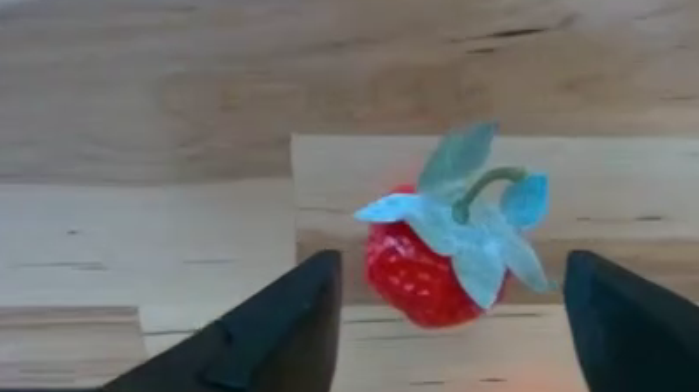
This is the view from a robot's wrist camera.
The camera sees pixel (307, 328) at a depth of 8 cm.
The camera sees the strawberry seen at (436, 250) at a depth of 10 cm.
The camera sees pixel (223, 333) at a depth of 7 cm.
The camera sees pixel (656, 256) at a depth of 13 cm.
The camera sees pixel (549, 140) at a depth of 12 cm.
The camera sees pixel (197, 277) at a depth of 14 cm.
